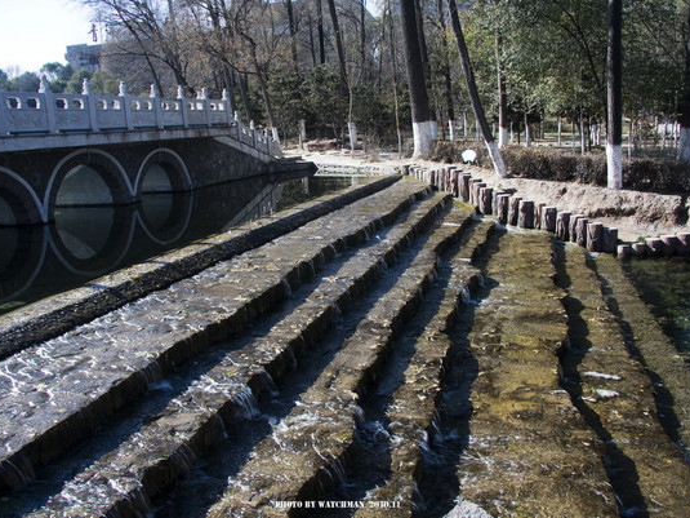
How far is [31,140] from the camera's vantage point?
15.8 m

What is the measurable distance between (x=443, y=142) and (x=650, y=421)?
17.2 m

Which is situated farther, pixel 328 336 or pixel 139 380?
pixel 328 336

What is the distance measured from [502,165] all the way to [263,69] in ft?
66.6

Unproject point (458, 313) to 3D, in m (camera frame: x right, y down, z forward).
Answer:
(1.63, 0.78, 8.98)

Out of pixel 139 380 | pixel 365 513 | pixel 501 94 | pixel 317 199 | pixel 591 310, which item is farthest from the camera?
pixel 501 94

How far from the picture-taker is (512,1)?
17.5m

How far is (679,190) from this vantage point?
1411cm

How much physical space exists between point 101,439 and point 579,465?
400cm

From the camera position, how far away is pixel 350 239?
11373 mm

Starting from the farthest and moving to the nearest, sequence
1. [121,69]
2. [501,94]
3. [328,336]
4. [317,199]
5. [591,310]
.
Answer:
[121,69] > [501,94] > [317,199] > [591,310] > [328,336]

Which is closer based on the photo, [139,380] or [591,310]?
[139,380]

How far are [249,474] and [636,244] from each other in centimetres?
1079

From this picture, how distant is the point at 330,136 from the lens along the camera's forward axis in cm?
4102

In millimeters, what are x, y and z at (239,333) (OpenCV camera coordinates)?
(-1242, 878, 7271)

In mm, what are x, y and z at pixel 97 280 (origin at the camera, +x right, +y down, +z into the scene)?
(-3406, 302, 8469)

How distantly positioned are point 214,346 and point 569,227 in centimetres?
983

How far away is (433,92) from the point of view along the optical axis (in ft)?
102

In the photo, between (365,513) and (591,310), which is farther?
(591,310)

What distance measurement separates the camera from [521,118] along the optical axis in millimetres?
29382

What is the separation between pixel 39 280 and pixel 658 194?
44.3 feet

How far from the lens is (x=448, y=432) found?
6.03 m

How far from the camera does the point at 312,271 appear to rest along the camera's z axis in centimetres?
949
